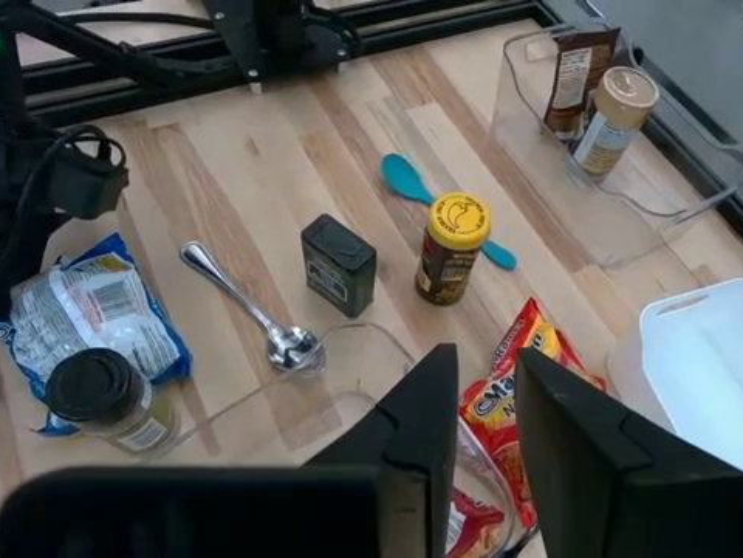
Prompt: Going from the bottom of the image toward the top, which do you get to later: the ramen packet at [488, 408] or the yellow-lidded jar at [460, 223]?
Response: the yellow-lidded jar

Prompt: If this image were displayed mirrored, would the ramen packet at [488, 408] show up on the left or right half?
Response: left

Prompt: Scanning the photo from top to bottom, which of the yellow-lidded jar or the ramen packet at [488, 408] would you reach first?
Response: the yellow-lidded jar

